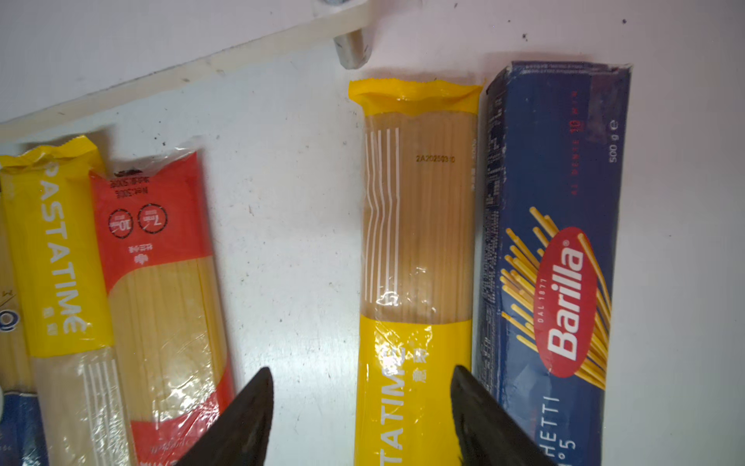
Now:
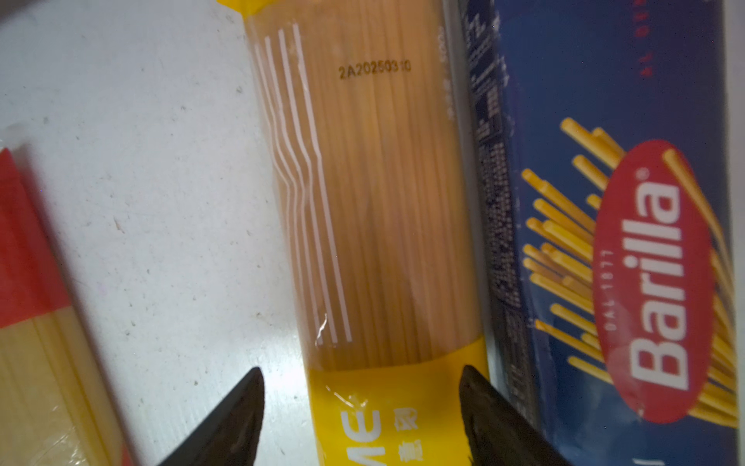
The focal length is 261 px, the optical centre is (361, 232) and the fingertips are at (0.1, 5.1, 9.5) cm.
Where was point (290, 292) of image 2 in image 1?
[354, 273]
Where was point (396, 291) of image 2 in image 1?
[426, 283]
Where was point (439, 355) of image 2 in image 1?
[444, 323]
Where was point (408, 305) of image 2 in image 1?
[431, 293]
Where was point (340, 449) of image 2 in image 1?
[377, 368]
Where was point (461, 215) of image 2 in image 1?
[469, 246]
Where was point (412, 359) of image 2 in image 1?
[428, 322]
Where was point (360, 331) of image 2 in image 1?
[401, 301]
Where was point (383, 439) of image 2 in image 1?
[404, 366]
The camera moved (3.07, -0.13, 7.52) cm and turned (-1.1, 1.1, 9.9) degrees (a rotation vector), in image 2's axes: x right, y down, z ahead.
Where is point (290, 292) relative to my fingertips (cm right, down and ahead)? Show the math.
Match in image 1: (354, 273)
Lens distortion: small
With the camera's turn undone = (354, 273) rotated by (1.1, -1.1, -9.9) degrees = (356, 269)
Parallax in x = 356 - 290 = 66 px
Pixels from centre = 356 - 361 = -5 px
Depth = (focal length × move right - pixels from centre × move ahead) / parallax = (261 × 3.07 - (-5) × 7.52) / 66 = (801.27 - (-37.6)) / 66 = 838.87 / 66 = 12.7 cm
Right of the camera ≈ -3.5 cm
Down from the camera ≈ 2.7 cm
From the fingertips = (right, down, depth) - fingertips = (-3.5, 2.7, 12.7) - (0.1, 5.1, 9.5) = (-3.6, -2.4, 3.2) cm
Between the fingers? no
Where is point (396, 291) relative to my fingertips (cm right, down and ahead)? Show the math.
Match in image 1: (426, 283)
Lens distortion: small
With the camera's turn undone = (426, 283) rotated by (1.1, -1.1, -9.9) degrees = (428, 266)
Parallax in x = 428 - 396 = 32 px
Pixels from centre = 428 - 361 = 67 px
Depth = (focal length × move right - pixels from centre × move ahead) / parallax = (261 × 3.07 - 67 × 7.52) / 32 = (801.27 - 503.84) / 32 = 297.43 / 32 = 9.3 cm
Right of the camera = (x - centre x) × depth / focal length = (396 - 361) × 9.3 / 261 = 1.2 cm
Down from the camera = (y - centre y) × depth / focal length = (291 - 232) × 9.3 / 261 = 2.1 cm
From the fingertips = (right, down, depth) - fingertips = (1.2, 2.1, 9.3) - (0.1, 5.1, 9.5) = (1.1, -3.0, -0.2) cm
Between the fingers? no
